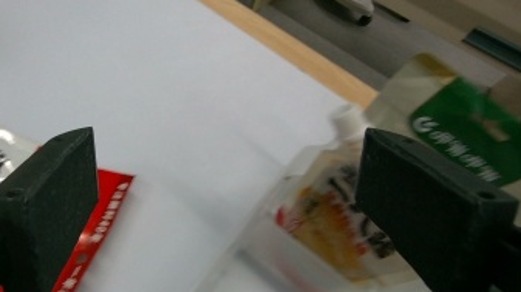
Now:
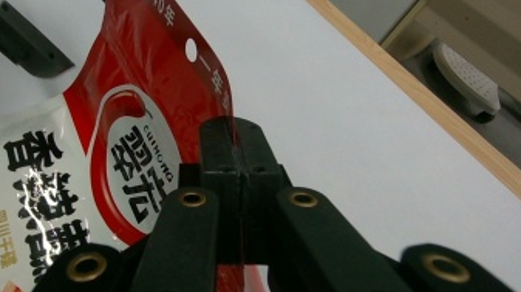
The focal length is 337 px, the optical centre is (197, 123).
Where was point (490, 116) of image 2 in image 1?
[368, 18]
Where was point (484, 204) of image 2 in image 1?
[255, 66]
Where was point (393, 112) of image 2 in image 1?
[197, 23]
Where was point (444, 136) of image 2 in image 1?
[235, 31]
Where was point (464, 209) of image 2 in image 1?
[240, 71]
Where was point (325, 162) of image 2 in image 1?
[139, 64]
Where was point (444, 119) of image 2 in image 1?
[247, 21]
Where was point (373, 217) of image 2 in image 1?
[171, 88]
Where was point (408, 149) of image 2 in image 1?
[205, 44]
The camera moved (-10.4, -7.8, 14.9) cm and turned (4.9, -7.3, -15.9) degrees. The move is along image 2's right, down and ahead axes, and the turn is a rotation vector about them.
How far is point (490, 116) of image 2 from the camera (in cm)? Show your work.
In image 1: (368, 18)
Lens distortion: small
Corrected for the turn = (368, 18) rotated by (-4.9, 7.3, 15.9) degrees = (442, 101)
Shift in x = 442 - 490 = -48 px
Pixels from centre = 442 - 197 = 245 px
Depth = (focal length * move right - pixels from centre * move ahead) / shift = (337 * (-10.4) - 245 * 14.9) / (-48) = (-3504.8 - 3650.5) / (-48) = -7155.3 / (-48) = 149.1 cm
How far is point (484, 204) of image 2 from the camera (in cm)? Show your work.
In image 1: (255, 66)
Lens distortion: small
Corrected for the turn = (255, 66) rotated by (-4.9, 7.3, 15.9) degrees = (309, 118)
Shift in x = 309 - 484 = -175 px
Pixels from centre = 309 - 197 = 112 px
Depth = (focal length * move right - pixels from centre * move ahead) / shift = (337 * (-10.4) - 112 * 14.9) / (-175) = (-3504.8 - 1668.8) / (-175) = -5173.6 / (-175) = 29.6 cm
